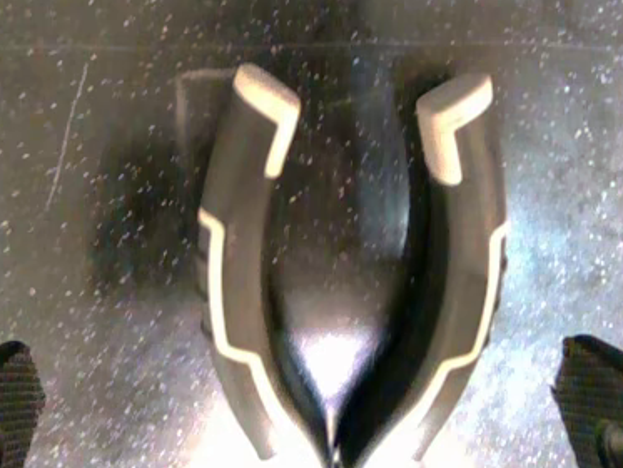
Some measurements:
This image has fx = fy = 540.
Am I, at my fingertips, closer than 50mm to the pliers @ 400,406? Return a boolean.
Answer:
True
